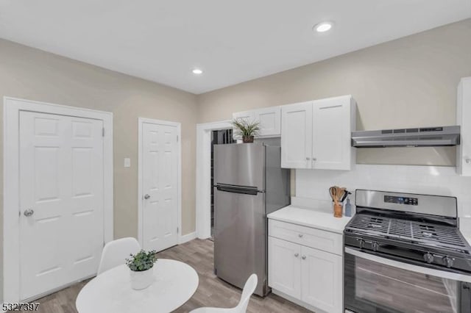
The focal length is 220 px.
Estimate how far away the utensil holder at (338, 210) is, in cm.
237.9
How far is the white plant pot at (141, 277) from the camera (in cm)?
143.2
